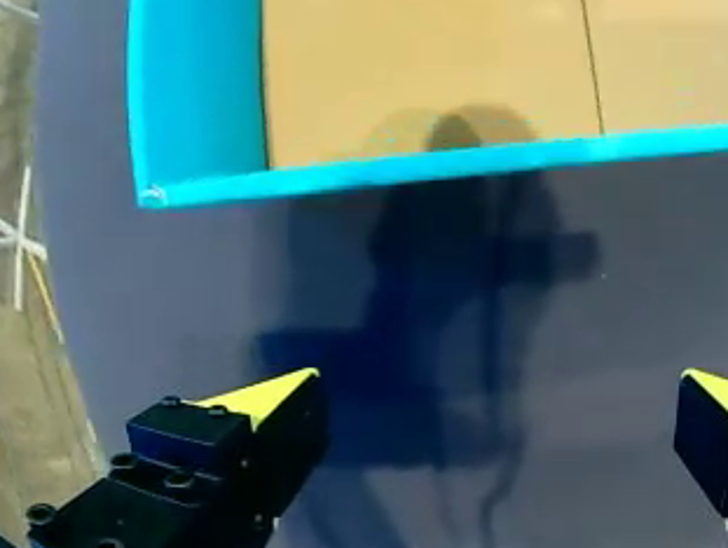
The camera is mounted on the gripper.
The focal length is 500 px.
Please report the distance between the lens and the spot at pixel 356,48. I need it in metres.

0.287 m.

Which one is less deep in the scene, the spot at pixel 572,12 or the spot at pixel 457,476?

The spot at pixel 572,12.

depth from camera for the spot at pixel 562,125
I need it in metres.

0.272 m.

How far back from the lens is the spot at pixel 663,336 in metres?

0.288 m.

So how far away from us is the spot at pixel 392,240 in this picture in metres?

0.309 m.

